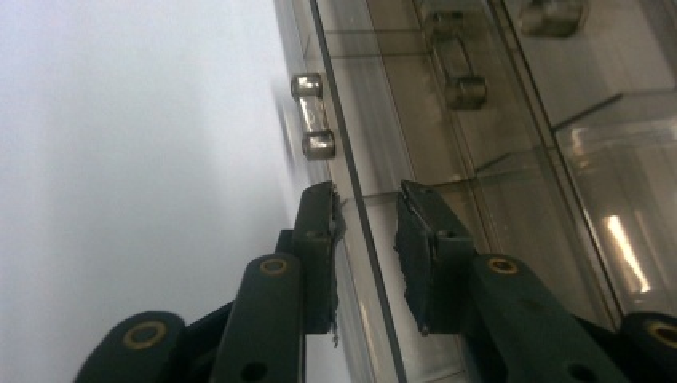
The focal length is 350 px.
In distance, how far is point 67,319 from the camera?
4.68 inches

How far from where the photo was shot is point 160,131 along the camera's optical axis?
14.0cm

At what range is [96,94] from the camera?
0.137 meters

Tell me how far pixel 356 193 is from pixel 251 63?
0.259 feet

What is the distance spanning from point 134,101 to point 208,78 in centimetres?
3.1

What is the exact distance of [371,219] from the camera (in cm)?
12.7

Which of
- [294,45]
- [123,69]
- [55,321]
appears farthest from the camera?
[294,45]

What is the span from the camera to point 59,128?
13.1cm

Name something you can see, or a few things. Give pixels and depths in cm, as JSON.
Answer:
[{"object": "small metal hinge", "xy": [312, 115], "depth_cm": 13.9}]

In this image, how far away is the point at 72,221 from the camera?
12.5cm

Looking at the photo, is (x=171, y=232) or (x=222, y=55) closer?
(x=171, y=232)

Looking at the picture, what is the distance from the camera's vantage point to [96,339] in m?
0.120

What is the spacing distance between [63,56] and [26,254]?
0.255 feet

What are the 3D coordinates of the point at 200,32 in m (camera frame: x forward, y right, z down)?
(0.153, -0.061, -0.071)

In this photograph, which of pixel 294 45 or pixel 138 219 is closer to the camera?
pixel 138 219

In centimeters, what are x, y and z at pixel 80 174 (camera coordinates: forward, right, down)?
(12.9, -9.6, -0.7)

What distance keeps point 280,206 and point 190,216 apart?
35 millimetres

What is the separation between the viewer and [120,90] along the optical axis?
139 mm
